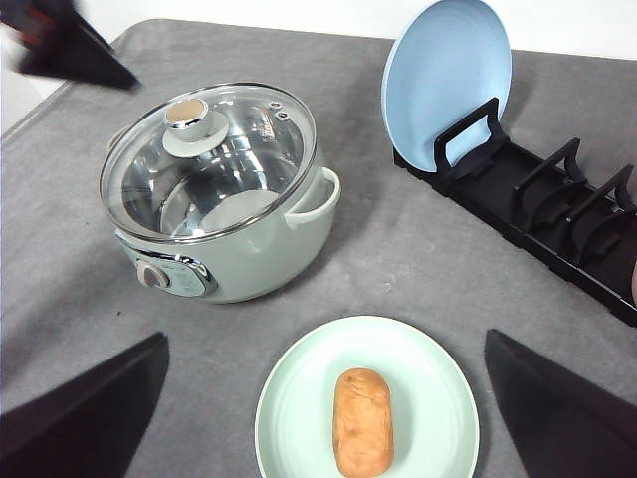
point (x=196, y=78) distance from viewpoint (mm): 836
point (x=91, y=209) distance from viewpoint (mm): 665
3D dist point (x=187, y=207) to point (x=551, y=205) (mm): 436
